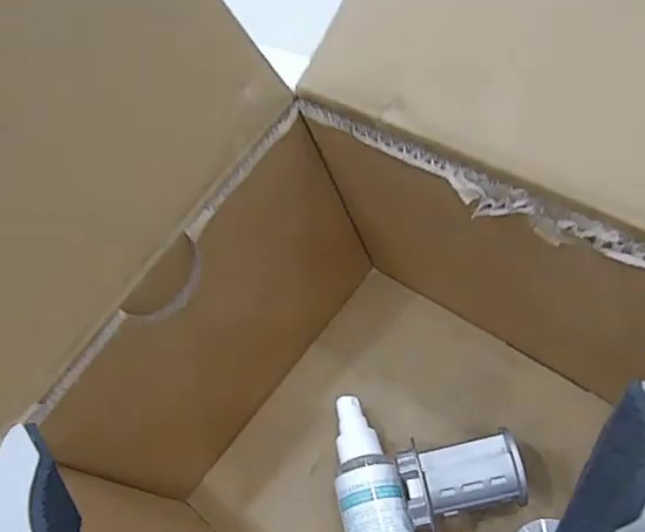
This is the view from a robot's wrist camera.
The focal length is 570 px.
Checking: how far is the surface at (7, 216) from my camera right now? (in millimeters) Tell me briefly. The camera is separated from the surface at (7, 216) by 249mm.
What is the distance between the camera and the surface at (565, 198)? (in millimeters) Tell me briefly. The distance between the lens and the surface at (565, 198) is 225mm.
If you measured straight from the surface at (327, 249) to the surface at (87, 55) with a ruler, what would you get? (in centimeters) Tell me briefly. The actual distance between the surface at (327, 249) and the surface at (87, 55) is close to 17.6cm.
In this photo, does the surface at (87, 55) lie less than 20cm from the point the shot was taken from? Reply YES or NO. NO.
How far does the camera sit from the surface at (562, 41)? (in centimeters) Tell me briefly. The depth of the surface at (562, 41) is 24.2cm.
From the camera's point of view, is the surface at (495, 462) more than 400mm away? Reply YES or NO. NO.
